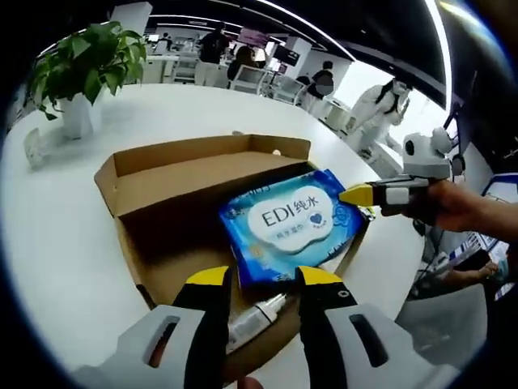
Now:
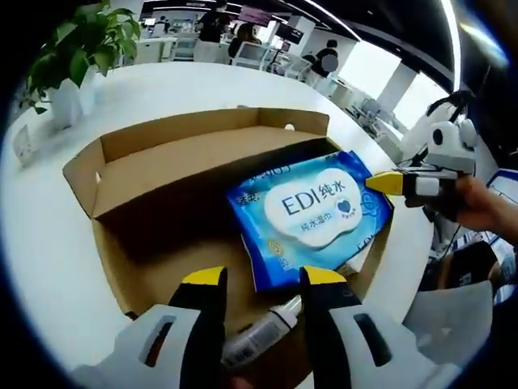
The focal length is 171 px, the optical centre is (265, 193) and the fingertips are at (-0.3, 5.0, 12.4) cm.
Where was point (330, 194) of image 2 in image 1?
[304, 208]
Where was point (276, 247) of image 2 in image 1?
[256, 252]
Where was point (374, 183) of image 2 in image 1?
[346, 197]
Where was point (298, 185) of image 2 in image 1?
[276, 202]
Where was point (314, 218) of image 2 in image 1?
[288, 228]
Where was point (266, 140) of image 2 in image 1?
[255, 164]
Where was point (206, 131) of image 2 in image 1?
[204, 155]
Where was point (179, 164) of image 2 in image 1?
[180, 183]
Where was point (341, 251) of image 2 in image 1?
[313, 256]
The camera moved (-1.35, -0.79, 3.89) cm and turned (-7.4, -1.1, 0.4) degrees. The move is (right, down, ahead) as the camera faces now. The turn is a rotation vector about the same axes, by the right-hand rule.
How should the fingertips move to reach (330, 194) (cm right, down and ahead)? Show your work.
Match in image 1: (304, 208)
Lens distortion: too large to triangulate
Depth: about 16.7 cm
Right of the camera: about 6.7 cm
Down from the camera: about 0.1 cm
From the fingertips = (right, down, depth) - fingertips = (6.7, 0.1, 16.7) - (-0.3, 5.0, 12.4) = (7.0, -4.9, 4.3) cm
Between the fingers? no
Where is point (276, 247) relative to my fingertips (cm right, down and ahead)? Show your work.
Match in image 1: (256, 252)
Lens distortion: small
With the camera's turn undone = (256, 252) rotated by (7.4, 1.1, -0.4) degrees = (260, 228)
Parallax in y = 228 - 247 = -19 px
Pixels from centre = 228 - 193 = 35 px
Depth = (focal length * move down - pixels from centre * move ahead) / parallax = (171 * (-0.79) - 35 * 3.89) / (-19) = (-135.09 - 136.15) / (-19) = -271.24 / (-19) = 14.3 cm
Right of the camera: about 0.9 cm
Down from the camera: about 4.7 cm
From the fingertips = (right, down, depth) - fingertips = (0.9, 4.7, 14.3) - (-0.3, 5.0, 12.4) = (1.2, -0.3, 1.9) cm
Between the fingers? no
